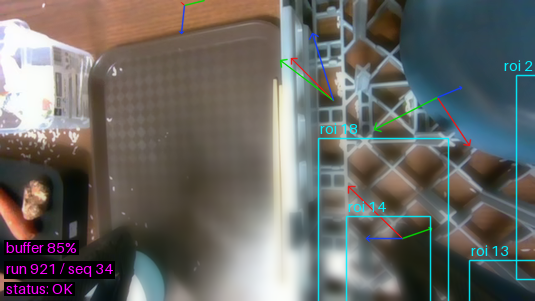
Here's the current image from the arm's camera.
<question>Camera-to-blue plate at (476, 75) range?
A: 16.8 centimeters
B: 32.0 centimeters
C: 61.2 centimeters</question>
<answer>A</answer>
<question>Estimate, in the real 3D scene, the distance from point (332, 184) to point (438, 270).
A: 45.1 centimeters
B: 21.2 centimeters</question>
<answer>B</answer>
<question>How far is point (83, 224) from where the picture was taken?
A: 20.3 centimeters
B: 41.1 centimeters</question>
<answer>B</answer>
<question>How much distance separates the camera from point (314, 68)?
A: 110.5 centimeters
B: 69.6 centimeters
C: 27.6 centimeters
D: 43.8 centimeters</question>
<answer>C</answer>
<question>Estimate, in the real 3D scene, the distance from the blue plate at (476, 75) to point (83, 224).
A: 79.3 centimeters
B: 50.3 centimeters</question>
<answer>B</answer>
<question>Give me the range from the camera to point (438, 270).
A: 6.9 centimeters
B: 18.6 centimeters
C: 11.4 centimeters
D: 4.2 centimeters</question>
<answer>A</answer>
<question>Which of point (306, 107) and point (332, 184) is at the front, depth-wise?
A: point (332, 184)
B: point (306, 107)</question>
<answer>B</answer>
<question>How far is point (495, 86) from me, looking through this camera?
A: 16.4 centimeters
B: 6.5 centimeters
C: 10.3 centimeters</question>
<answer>A</answer>
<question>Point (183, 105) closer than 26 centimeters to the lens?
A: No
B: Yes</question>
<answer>A</answer>
